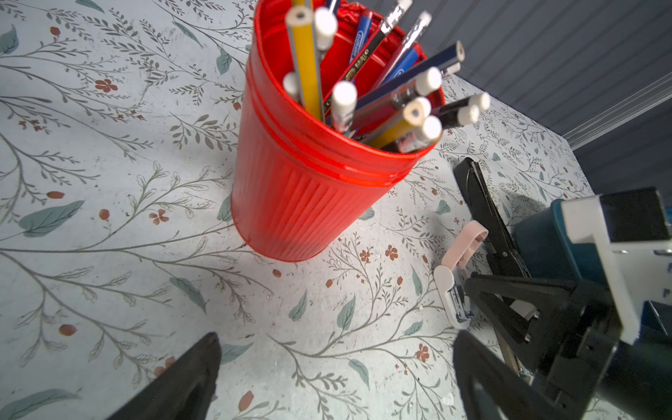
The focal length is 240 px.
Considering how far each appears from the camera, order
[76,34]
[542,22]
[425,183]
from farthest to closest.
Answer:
[542,22] > [425,183] > [76,34]

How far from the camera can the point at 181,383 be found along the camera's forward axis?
0.071 metres

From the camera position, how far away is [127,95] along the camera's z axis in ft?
0.702

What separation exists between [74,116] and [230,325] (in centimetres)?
20.2

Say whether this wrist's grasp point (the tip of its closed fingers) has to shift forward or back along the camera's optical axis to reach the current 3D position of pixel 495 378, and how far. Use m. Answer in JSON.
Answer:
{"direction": "back", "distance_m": 0.024}

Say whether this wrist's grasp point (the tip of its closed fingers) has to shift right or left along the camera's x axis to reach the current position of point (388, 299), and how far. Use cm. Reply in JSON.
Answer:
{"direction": "right", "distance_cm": 5.4}

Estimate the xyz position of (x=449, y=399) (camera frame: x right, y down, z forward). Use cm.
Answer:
(10.8, 17.0, 22.7)

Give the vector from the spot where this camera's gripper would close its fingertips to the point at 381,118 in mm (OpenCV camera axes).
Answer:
(21, -90, 14)

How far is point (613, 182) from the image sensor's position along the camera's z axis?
2.075 ft

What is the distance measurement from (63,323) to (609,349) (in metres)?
0.331

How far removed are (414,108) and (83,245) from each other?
0.223 meters

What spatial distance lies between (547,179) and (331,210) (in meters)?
0.620

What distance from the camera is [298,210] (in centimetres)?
13.0

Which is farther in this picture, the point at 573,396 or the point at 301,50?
the point at 573,396

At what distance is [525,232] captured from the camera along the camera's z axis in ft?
1.178

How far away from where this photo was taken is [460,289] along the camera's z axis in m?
0.261

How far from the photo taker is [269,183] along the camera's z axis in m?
0.122

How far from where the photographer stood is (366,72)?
0.158 metres

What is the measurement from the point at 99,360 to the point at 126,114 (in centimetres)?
18.1

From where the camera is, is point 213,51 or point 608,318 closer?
point 608,318

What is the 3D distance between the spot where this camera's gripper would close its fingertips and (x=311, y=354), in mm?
117

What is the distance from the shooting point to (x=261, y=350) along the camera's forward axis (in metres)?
0.180

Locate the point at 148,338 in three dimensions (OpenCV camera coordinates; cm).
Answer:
(-12.5, 8.0, 15.7)

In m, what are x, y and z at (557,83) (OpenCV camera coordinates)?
(0.558, -0.298, 0.595)

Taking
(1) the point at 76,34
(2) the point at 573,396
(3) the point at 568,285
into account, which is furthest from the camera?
(1) the point at 76,34

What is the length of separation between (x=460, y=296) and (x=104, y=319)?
0.306 metres

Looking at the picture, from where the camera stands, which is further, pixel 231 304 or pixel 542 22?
pixel 542 22
